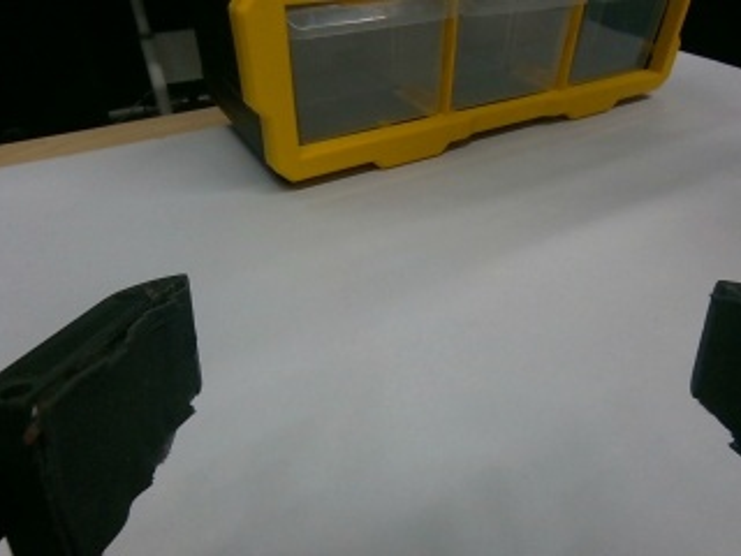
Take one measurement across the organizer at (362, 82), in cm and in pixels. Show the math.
Actual size ~ 39.1 cm
Edges: (211, 90), (651, 90)
Size in pixels = 651 - 211 = 440 px
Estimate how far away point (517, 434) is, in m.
0.20
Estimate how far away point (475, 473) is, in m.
0.18
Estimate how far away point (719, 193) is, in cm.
34.6
